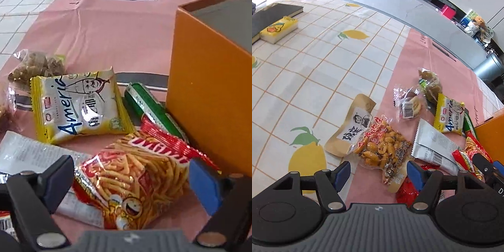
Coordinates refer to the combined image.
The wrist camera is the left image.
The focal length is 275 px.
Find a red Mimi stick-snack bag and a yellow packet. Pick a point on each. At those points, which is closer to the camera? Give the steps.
Red Mimi stick-snack bag: at (140, 179), depth: about 16.0 cm
Yellow packet: at (78, 106), depth: about 24.4 cm
Compare the depths: 16.0 < 24.4
Closer to the camera: red Mimi stick-snack bag
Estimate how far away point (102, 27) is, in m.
0.375
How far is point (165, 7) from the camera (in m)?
0.417
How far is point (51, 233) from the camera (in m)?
0.058
